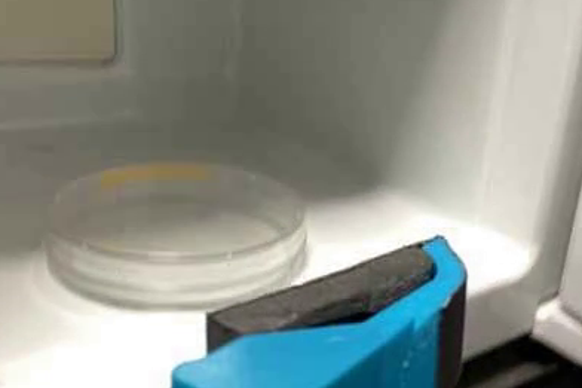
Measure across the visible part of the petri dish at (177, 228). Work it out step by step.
Physical size ≈ 9.2 cm
Edge pixels: (46, 236), (306, 236)
Apparent size = 306 - 46 = 260 px
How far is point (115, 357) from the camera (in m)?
0.20
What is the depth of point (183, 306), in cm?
22.6
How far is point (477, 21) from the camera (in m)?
0.28
